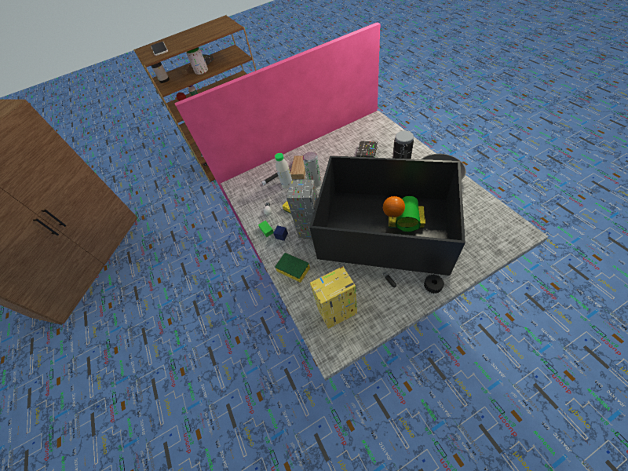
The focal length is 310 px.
measured distance the bottle at 282,170 to the sponge at 292,267: 0.381 m
the can at 312,167 distance from the jar at 403,145: 0.330 m
nearest to cam (point 396,394|the can at 312,167): the can at 312,167
depth to the bottle at 282,170: 1.123 m
shallower of the jar at 403,145 and point 271,337: the jar at 403,145
the sponge at 292,267 z-depth: 0.949 m
